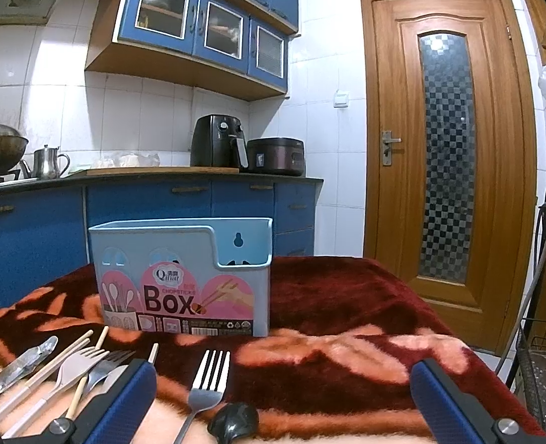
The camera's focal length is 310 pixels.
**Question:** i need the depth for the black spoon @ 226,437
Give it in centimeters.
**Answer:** 13.5 cm

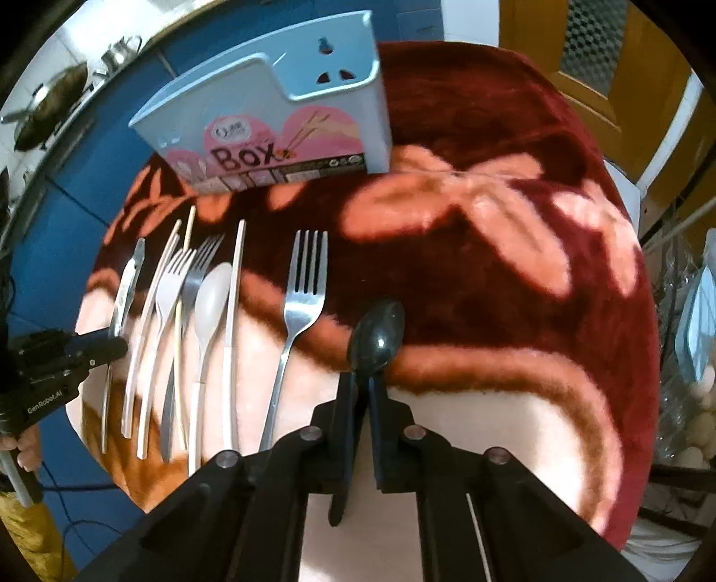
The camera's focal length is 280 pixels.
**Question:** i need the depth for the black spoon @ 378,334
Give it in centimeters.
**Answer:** 12.1 cm

